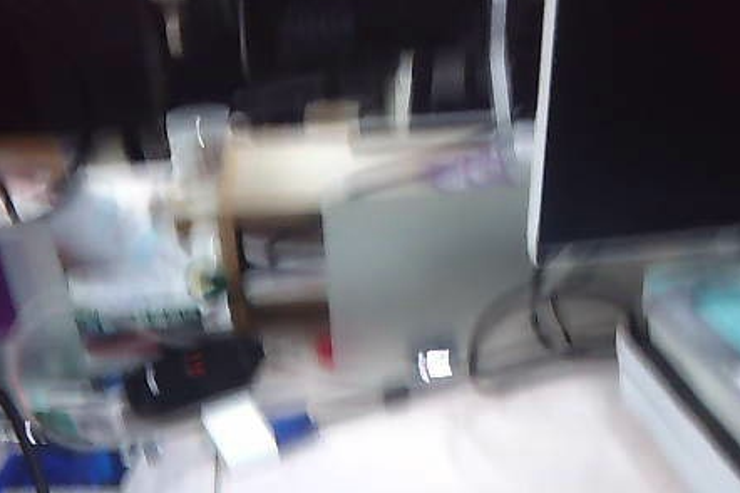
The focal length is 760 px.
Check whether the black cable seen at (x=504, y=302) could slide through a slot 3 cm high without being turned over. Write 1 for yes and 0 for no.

0

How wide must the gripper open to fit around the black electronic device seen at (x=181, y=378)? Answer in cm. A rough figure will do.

5

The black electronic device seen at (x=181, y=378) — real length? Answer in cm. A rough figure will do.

11

